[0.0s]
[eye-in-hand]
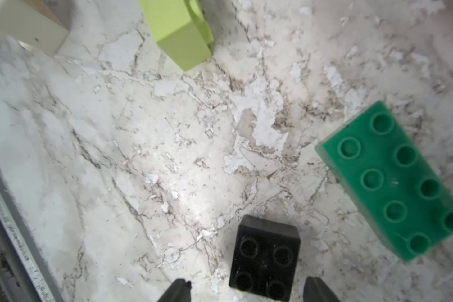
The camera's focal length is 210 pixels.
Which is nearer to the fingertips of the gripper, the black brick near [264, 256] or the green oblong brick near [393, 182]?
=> the black brick
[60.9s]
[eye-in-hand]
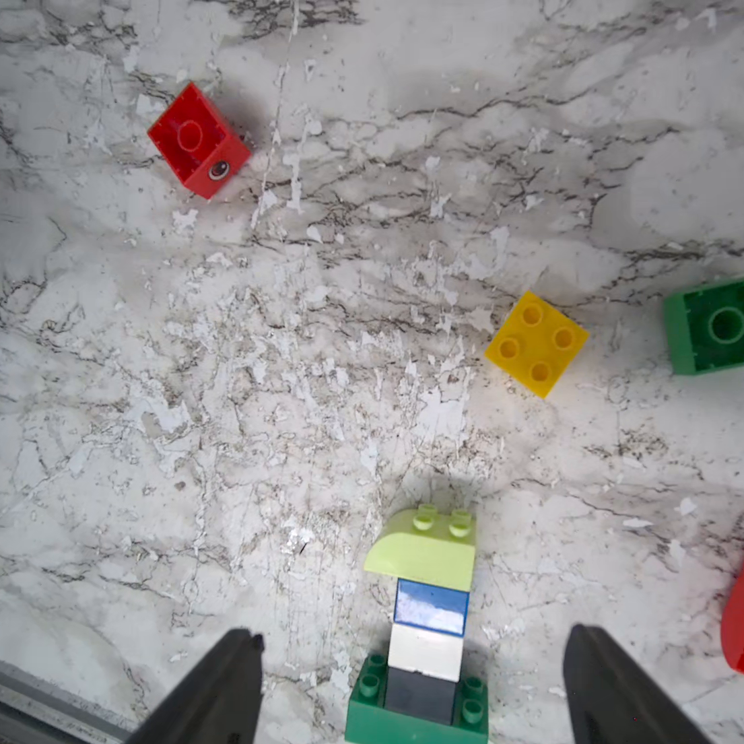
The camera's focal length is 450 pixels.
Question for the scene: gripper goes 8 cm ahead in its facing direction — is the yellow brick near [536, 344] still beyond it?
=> yep
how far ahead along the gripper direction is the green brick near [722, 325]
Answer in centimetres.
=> 11.6 cm
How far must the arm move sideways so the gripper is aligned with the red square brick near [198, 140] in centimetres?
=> left by 9.9 cm
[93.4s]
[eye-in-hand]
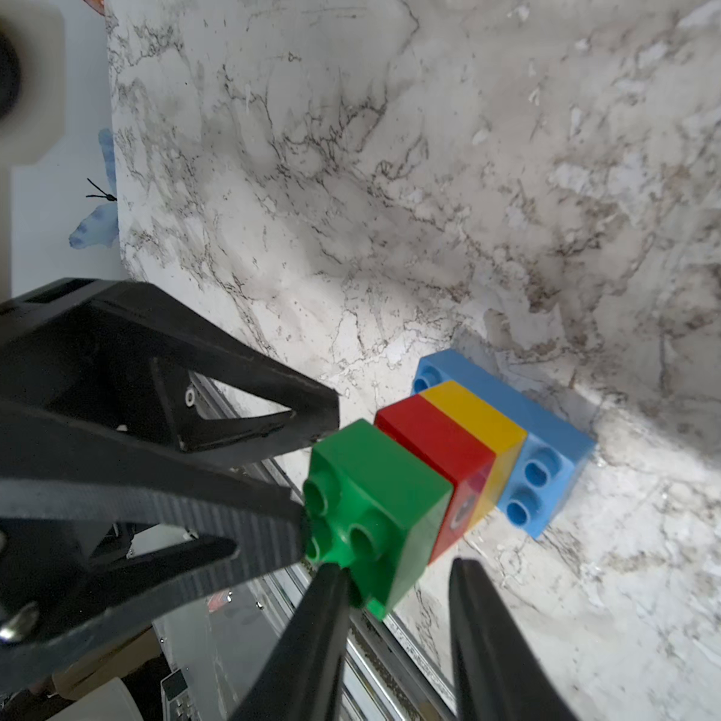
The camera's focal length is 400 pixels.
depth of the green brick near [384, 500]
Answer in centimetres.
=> 9.3 cm
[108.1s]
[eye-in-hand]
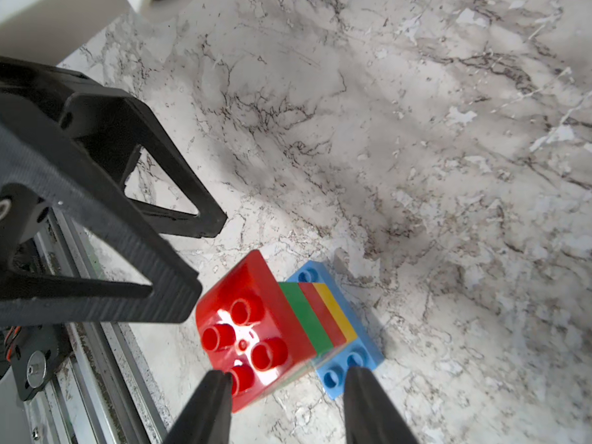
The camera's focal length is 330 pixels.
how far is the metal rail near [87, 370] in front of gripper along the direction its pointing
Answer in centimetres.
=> 13.7 cm
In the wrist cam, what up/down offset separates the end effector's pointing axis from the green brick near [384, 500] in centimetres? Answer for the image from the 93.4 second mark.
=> up by 1.9 cm
